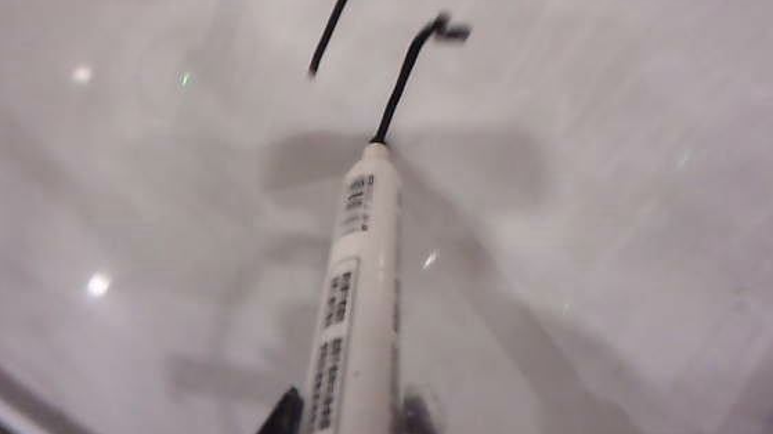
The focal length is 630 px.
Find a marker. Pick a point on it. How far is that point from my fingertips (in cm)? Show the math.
Where the fingertips would meet: pixel (346, 414), depth ~ 9.6 cm
Marker: pixel (358, 297), depth ~ 10.8 cm
Ahead = object depth - fingertip depth = 10.8 - 9.6 = 1.2 cm
Right of the fingertips ~ 0.1 cm
Down from the fingertips ~ -1.5 cm
Straight-line distance = sqrt(ahead**2 + right**2 + down**2) = sqrt(1.2**2 + 0.1**2 + (-1.5)**2) = 1.9 cm
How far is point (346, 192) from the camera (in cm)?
14.8
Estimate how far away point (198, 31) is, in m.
0.184
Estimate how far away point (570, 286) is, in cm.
17.9
